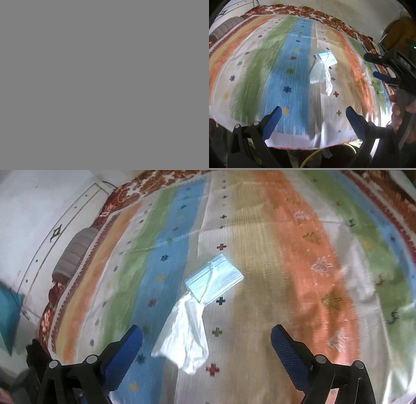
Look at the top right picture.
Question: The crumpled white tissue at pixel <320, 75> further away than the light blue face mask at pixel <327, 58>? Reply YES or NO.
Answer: NO

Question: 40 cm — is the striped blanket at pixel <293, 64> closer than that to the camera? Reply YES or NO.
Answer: YES

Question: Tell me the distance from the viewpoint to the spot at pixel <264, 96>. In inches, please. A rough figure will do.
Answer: 6 in

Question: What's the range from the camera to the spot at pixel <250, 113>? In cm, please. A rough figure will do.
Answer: 13 cm

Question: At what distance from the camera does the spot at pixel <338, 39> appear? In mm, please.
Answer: 478 mm

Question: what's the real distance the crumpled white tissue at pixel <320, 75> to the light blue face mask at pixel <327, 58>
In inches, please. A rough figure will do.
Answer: 5 in

